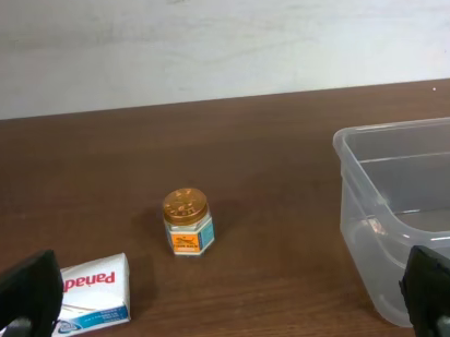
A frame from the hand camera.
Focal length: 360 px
What's the left-right separation from the fingertips to the container at pixel <185, 205>?

Left 4.3 centimetres.

remaining fingertip advance to the container at pixel <185, 205>?

Approx. 17.8 centimetres.

